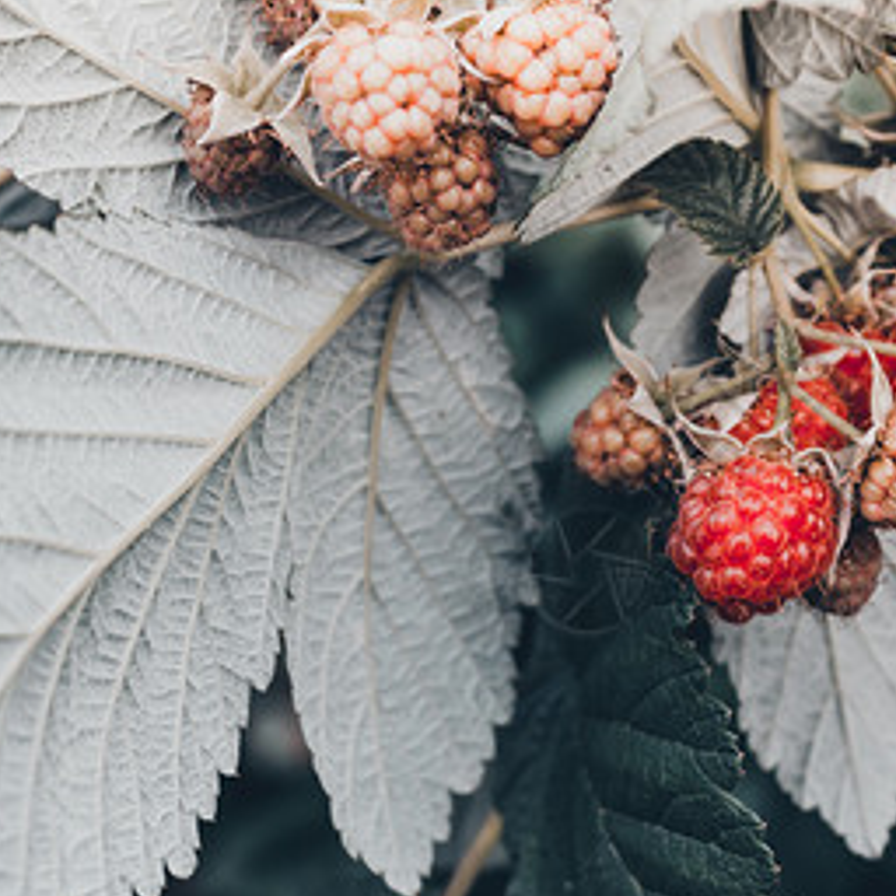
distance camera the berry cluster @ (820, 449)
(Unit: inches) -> 9.1
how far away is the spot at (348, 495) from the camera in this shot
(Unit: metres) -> 0.255
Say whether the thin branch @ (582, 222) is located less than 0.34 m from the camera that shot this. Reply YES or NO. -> YES
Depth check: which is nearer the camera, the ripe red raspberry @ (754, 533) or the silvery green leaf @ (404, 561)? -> ripe red raspberry
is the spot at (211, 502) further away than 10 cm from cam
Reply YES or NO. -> YES
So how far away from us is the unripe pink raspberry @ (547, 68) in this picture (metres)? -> 0.219
